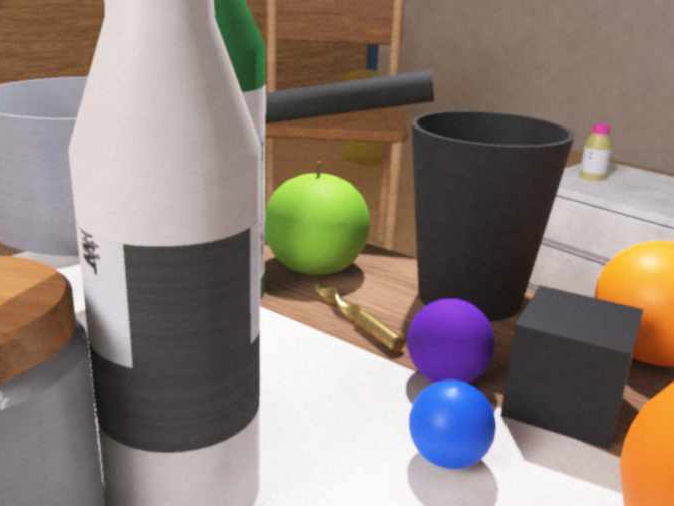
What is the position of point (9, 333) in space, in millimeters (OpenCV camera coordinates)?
(-91, 23, 195)

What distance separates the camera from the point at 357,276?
1.551ft

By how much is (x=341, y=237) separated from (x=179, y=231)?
23.7 centimetres

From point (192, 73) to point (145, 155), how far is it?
0.088 ft

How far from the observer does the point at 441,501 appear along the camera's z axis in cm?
27.9

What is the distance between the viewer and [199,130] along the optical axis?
0.664 ft

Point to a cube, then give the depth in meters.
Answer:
(571, 364), 0.309 meters

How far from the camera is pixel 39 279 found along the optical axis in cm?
22.6

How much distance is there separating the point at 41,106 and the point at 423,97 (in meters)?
0.316

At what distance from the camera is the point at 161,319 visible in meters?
0.217

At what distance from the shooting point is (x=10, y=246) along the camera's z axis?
492 mm

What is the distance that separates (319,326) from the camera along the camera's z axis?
0.406 meters

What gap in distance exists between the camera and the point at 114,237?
0.684 ft

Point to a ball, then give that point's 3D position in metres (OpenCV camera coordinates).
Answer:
(450, 341), at (0.053, 0.041, 0.331)

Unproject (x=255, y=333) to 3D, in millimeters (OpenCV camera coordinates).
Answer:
(-28, 28, 245)
